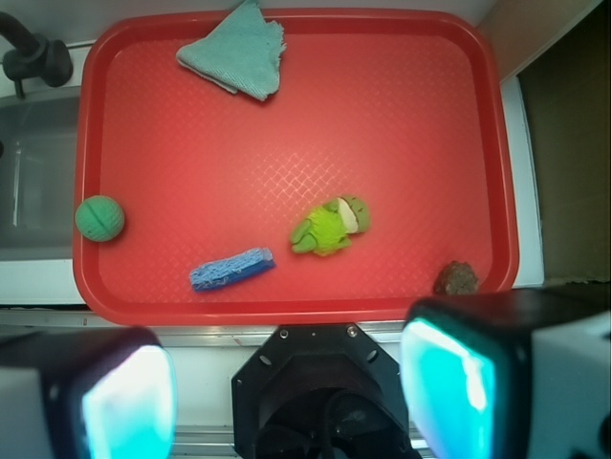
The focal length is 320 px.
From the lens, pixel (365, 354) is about 28.1 cm away.
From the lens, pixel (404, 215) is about 30.4 cm away.
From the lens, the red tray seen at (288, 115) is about 31.3 cm away.
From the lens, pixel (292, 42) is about 31.9 cm away.
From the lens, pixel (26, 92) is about 31.8 cm away.
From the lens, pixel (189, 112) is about 31.4 cm away.
